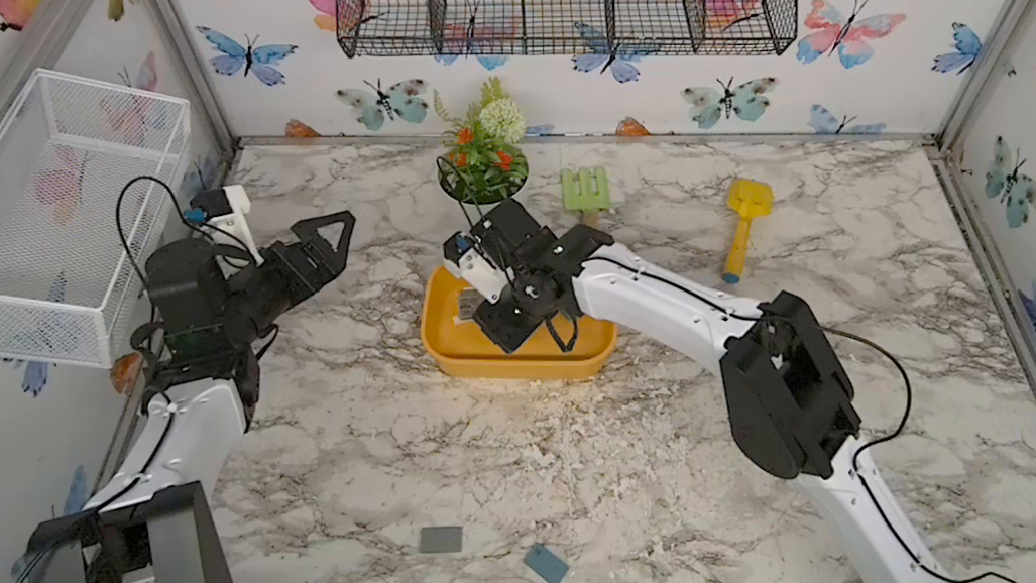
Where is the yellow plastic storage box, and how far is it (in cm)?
(460, 348), 99.6 cm
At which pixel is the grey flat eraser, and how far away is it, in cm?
(435, 538), 85.2 cm
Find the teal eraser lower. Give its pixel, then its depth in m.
(540, 558), 0.830 m
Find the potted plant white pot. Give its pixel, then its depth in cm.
(483, 158), 98.3 cm
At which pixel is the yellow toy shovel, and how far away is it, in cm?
(750, 201), 112.5 cm
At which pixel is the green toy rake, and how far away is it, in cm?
(588, 192), 117.1 cm
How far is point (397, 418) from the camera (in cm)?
93.8
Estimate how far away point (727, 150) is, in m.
1.233
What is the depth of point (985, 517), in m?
0.864
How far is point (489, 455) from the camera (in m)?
0.904
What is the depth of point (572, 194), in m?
1.170
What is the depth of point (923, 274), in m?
1.074
